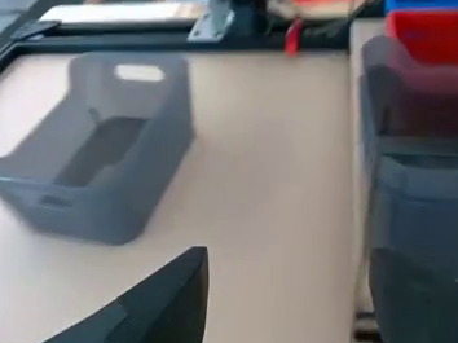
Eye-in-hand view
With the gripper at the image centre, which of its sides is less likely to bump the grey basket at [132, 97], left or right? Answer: right
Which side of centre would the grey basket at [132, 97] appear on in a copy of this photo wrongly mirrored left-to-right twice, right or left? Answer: left
